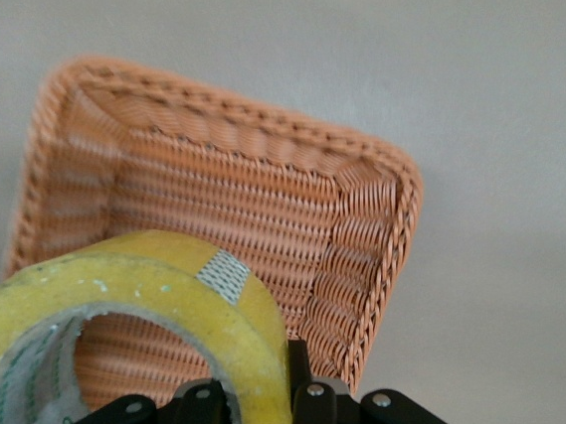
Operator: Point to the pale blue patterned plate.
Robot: There isn't a pale blue patterned plate in this view.
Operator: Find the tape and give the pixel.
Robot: (160, 310)
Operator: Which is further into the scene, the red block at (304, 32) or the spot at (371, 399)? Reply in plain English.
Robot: I can't see the red block here.
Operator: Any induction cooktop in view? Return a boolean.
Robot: False
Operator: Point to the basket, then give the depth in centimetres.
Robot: (359, 230), 28.4 centimeters
